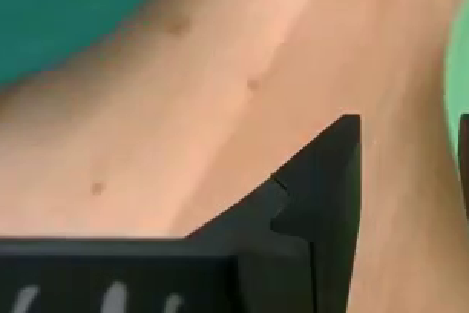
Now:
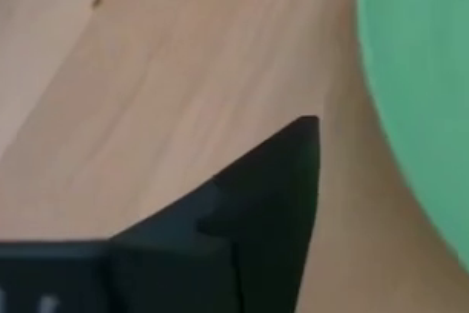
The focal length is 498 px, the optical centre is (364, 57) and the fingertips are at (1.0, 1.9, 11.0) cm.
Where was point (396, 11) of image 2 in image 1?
[463, 104]
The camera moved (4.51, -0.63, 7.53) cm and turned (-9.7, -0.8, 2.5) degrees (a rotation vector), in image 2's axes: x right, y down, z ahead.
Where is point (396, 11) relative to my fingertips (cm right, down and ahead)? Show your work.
In image 1: (463, 104)
Lens distortion: small
Without the rotation = (463, 104) rotated by (9.7, 0.8, -2.5) degrees = (470, 15)
Shift in x = 470 - 396 = 74 px
Pixels from centre = 470 - 364 = 106 px
Depth = (focal length * move right - pixels from centre * move ahead) / shift = (498 * 4.51 - 106 * 7.53) / 74 = (2245.98 - 798.18) / 74 = 1447.8 / 74 = 19.6 cm
Right of the camera = (x - centre x) * depth / focal length = (396 - 364) * 19.6 / 498 = 1.3 cm
Down from the camera = (y - centre y) * depth / focal length = (11 - 57) * 19.6 / 498 = -1.8 cm
Offset = (right, down, depth) - fingertips = (1.3, -1.8, 19.6) - (1.0, 1.9, 11.0) = (0.3, -3.7, 8.6) cm
Would the fingertips close on that exact spot? no
